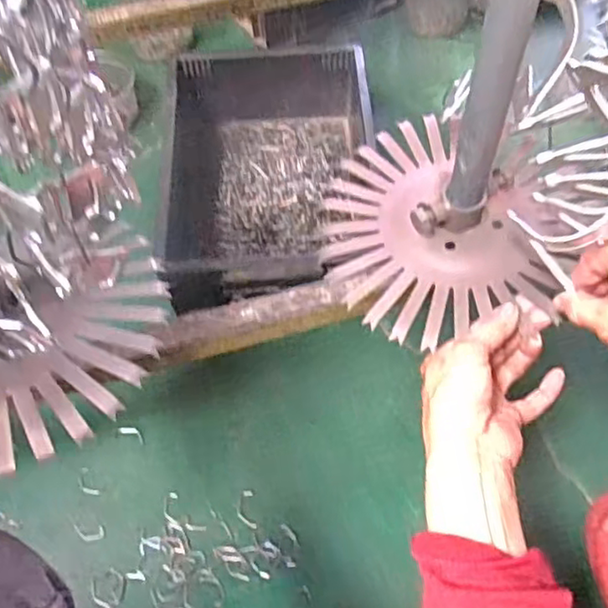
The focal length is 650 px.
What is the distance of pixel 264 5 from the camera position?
845 millimetres

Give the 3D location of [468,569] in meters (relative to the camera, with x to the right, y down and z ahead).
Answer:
(0.086, 0.139, 0.341)

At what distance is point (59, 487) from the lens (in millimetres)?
660

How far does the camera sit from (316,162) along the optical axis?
2.608ft

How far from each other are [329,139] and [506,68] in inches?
20.42

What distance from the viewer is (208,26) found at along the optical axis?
1020 mm

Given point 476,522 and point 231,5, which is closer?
point 476,522

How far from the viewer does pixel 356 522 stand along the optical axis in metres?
0.631

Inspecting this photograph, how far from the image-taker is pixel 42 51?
0.258 metres

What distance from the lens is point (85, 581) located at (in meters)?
0.614

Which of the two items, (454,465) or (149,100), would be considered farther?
(149,100)

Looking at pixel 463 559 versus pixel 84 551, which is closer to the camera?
pixel 463 559

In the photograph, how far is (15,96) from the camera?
0.810ft

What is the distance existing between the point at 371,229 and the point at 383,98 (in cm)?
57.8

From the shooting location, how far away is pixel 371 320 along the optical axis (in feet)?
1.506

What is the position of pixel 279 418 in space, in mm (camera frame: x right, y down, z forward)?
(-26, 123, 697)

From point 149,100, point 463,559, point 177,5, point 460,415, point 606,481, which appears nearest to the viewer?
point 463,559

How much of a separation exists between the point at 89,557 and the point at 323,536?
0.743 feet

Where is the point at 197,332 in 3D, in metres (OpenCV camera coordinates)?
(-0.092, 0.024, 0.563)

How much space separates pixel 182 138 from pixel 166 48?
0.932 ft

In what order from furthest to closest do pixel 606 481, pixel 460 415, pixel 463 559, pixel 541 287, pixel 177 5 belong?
pixel 177 5
pixel 606 481
pixel 541 287
pixel 460 415
pixel 463 559

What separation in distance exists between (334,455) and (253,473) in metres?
0.085

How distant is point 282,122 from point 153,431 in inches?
18.12
